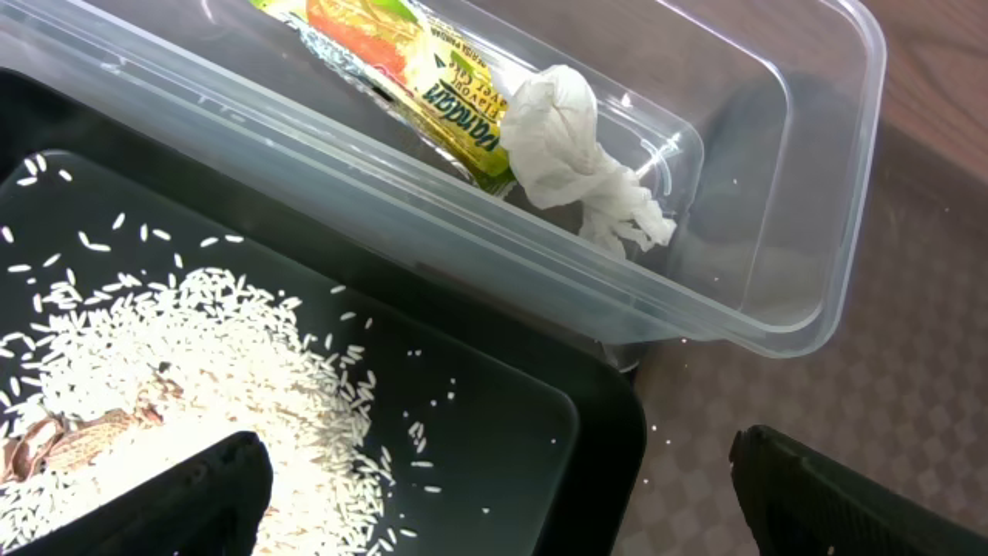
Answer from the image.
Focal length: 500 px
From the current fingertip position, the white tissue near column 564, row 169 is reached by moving 3 centimeters to the right, 3 centimeters up and 12 centimeters forward.
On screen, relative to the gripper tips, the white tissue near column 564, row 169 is higher.
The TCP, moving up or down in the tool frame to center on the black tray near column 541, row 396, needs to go 7 centimeters down.
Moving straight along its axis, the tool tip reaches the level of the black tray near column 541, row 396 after 10 centimeters.
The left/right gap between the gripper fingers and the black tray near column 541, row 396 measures 2 centimeters to the right.
